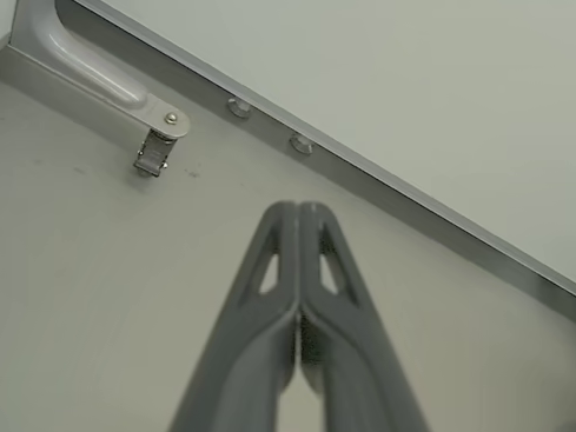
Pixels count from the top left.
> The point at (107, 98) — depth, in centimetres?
57.2 cm
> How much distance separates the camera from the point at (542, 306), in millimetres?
854 mm
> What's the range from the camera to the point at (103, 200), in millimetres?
582 mm
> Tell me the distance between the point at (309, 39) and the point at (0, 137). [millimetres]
331 mm
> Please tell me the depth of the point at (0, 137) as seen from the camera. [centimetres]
56.2 cm
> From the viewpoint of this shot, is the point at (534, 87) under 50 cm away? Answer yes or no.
no
